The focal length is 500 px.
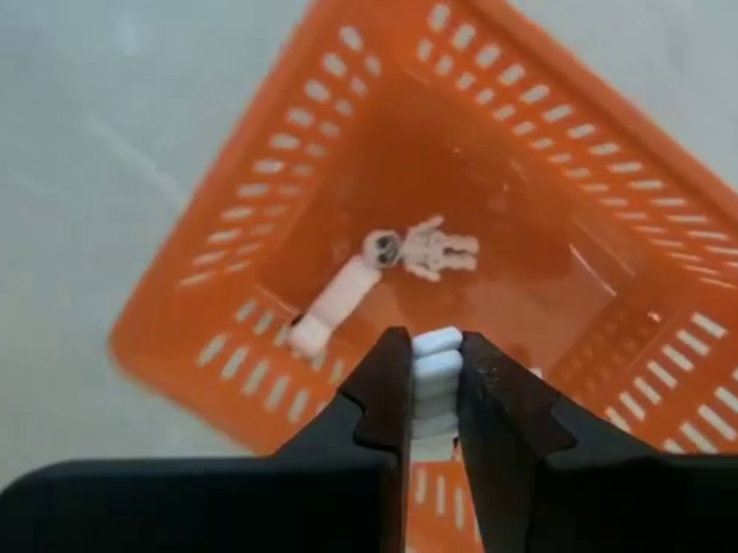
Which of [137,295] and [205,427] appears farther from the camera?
[205,427]

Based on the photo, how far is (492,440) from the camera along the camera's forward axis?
0.254ft

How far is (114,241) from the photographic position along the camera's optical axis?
17.1 centimetres

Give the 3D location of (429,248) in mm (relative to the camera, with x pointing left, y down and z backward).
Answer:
(-19, -9, -153)

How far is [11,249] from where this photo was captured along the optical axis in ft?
0.572

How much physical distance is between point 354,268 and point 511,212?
0.172ft

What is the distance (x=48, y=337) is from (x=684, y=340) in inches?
8.54

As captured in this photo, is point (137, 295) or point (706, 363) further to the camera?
point (706, 363)

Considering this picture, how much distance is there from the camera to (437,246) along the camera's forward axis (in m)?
0.153

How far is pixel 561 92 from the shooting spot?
104mm

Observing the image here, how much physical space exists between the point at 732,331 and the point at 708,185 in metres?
0.068

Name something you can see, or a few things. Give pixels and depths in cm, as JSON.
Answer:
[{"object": "small white trinket", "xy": [435, 357], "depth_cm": 9.9}]

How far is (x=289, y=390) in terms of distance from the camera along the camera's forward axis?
5.59 inches

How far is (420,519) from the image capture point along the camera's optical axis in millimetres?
135

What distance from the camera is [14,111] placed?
0.532 ft

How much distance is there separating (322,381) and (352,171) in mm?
65

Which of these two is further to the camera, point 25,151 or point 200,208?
point 25,151

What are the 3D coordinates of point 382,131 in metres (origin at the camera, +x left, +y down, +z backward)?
(-0.004, -0.045, -0.153)
